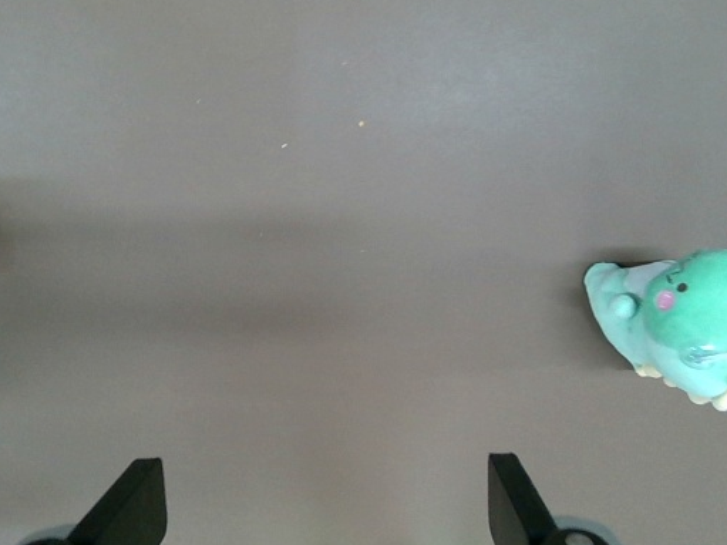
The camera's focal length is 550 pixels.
How far must you still advance to be level with the pale green plush toy? [m]
0.269 m

Relative to the TCP, is the pale green plush toy off to the right? Yes or no?
Yes

